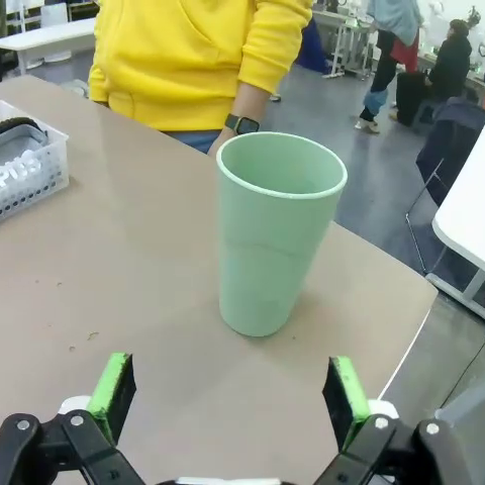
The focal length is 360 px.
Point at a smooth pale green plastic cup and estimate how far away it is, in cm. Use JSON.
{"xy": [279, 233], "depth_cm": 23.0}
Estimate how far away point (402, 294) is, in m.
0.357
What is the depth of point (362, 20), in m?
3.435
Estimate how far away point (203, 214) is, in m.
0.441
